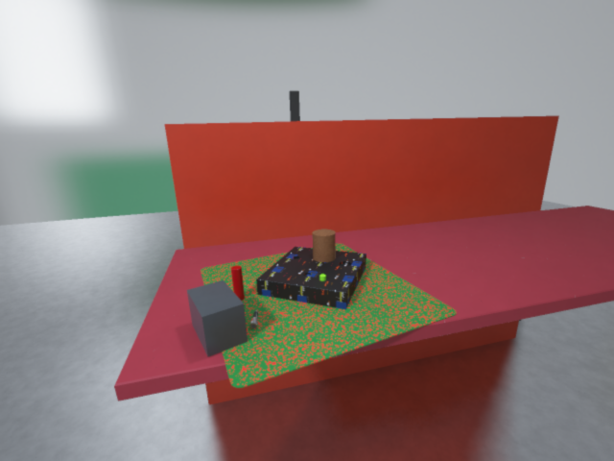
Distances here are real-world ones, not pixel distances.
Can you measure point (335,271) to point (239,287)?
around 0.193 m
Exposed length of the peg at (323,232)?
around 0.060 m
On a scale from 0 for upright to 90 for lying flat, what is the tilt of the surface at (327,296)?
around 0 deg
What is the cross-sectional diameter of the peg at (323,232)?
around 0.051 m
